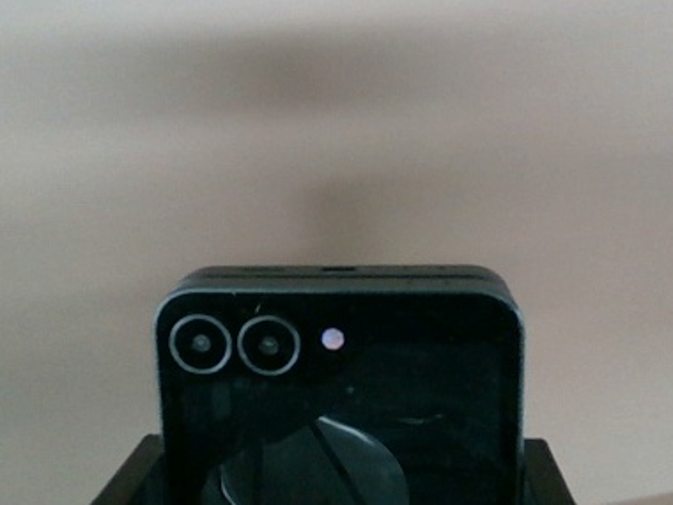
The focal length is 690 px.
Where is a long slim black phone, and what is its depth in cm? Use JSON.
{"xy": [340, 399], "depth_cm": 13.3}
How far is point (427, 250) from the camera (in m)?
0.29
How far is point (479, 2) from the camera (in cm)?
26.1
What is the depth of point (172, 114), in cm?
25.5
